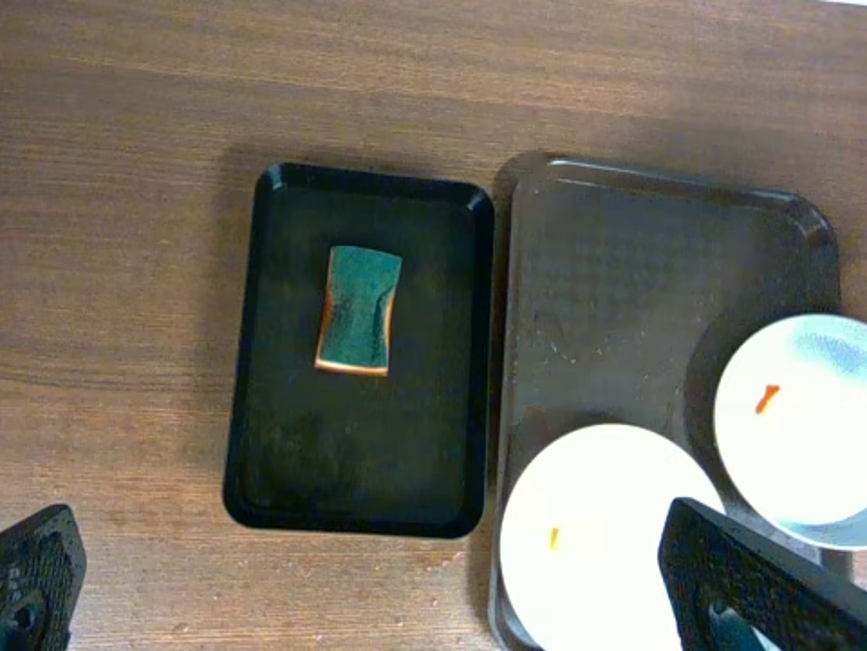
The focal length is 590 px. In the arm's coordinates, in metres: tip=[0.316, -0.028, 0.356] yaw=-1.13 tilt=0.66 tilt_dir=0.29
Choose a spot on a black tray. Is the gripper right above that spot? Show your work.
Black tray: pixel (356, 458)
Where the gripper would land: (320, 460)
Error right in the image ≈ 0.029 m
Error up in the image ≈ 0.002 m
Image right, in the arm's axes = (cos(yaw), sin(yaw)) = (cos(-1.13), sin(-1.13)) = (0.427, -0.904)
Image up, in the arm's axes = (-sin(yaw), cos(yaw)) = (0.904, 0.427)
Move = error right × image right + error up × image up = 0.029 × (0.427, -0.904) + 0.002 × (0.904, 0.427) = (0.014, -0.025) m
New position = tip + move = (0.316, -0.028) + (0.014, -0.025) = (0.330, -0.053) m
Distance to move = √(0.014² + (-0.025)²) = 0.029 m
Lined up (within 0.02 m)? 0.029 ≥ 0.02, so no
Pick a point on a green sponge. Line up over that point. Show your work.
Green sponge: pixel (363, 268)
Where the gripper would land: (320, 460)
Error right in the image ≈ 0.029 m
Error up in the image ≈ 0.146 m
Image right, in the arm's axes = (cos(yaw), sin(yaw)) = (cos(-1.13), sin(-1.13)) = (0.427, -0.904)
Image up, in the arm's axes = (-sin(yaw), cos(yaw)) = (0.904, 0.427)
Move = error right × image right + error up × image up = 0.029 × (0.427, -0.904) + 0.146 × (0.904, 0.427) = (0.144, 0.036) m
New position = tip + move = (0.316, -0.028) + (0.144, 0.036) = (0.460, 0.008) m
Distance to move = √(0.144² + 0.036²) = 0.148 m
Lined up already (within 0.02 m)? 0.148 ≥ 0.02, so no
